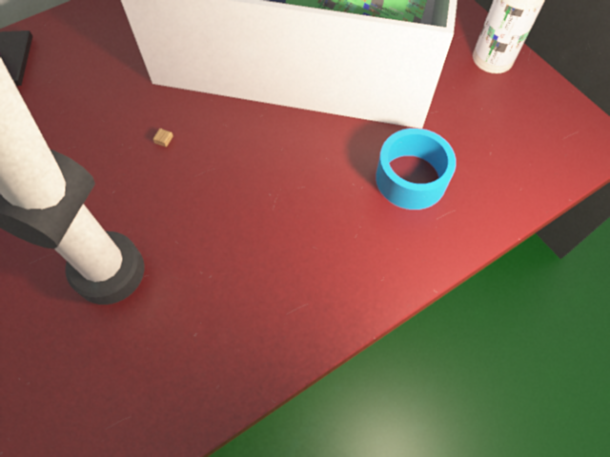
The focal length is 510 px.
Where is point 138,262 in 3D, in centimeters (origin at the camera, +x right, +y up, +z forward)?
(-19.5, -4.0, 60.3)

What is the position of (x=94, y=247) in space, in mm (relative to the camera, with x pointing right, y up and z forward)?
(-217, -19, 529)

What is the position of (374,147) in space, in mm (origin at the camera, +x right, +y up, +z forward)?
(96, 113, 711)

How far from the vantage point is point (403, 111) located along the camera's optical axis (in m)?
0.703

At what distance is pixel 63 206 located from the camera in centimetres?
44.7

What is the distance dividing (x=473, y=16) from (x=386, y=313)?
1.718 feet

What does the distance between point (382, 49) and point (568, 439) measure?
39.53 inches

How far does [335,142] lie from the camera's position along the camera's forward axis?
2.344ft

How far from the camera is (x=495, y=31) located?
2.344ft

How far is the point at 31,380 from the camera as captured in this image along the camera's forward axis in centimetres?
56.9

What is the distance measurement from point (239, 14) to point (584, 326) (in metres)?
1.124

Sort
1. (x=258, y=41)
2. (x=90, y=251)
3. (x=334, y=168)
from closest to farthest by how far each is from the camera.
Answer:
(x=90, y=251), (x=258, y=41), (x=334, y=168)

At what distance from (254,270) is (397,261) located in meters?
0.177

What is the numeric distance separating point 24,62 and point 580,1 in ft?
3.119

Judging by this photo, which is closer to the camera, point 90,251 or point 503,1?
point 90,251

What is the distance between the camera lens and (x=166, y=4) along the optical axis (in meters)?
0.622

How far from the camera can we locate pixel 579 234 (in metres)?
1.238

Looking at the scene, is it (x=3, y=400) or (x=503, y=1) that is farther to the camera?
(x=503, y=1)

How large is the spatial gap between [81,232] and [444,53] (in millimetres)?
446

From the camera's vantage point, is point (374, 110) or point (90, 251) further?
point (374, 110)

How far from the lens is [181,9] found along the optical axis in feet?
2.050

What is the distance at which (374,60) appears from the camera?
63.2 centimetres

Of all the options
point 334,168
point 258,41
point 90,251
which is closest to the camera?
point 90,251
